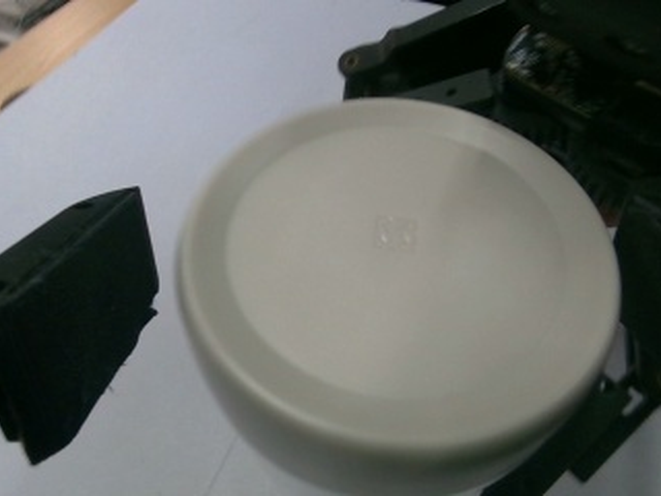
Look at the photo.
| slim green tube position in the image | not in the image |
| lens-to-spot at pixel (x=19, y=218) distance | 306 mm |
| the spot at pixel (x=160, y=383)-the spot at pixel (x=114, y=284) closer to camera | the spot at pixel (x=114, y=284) |
